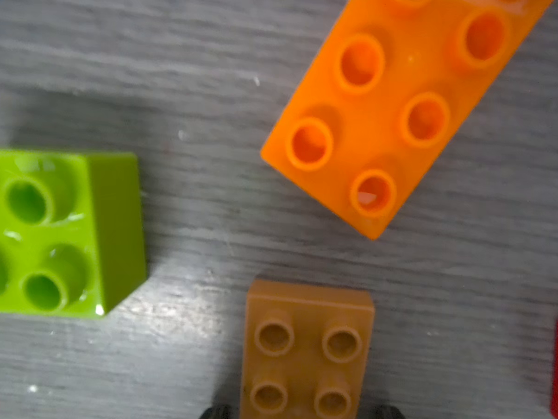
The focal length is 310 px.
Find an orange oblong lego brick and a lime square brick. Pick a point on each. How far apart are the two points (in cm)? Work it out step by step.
Orange oblong lego brick: at (429, 31), depth: about 5.7 cm
Lime square brick: at (34, 219), depth: about 6.1 cm
Gap across the image: about 8.2 cm
Depth gap = 6.1 - 5.7 = 0.4 cm
Distance = sqrt(gap across the image^2 + depth gap^2) = sqrt(8.2^2 + 0.4^2) = 8.2 cm
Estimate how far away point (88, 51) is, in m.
0.069
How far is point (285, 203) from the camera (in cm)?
7.8
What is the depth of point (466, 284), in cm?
8.2
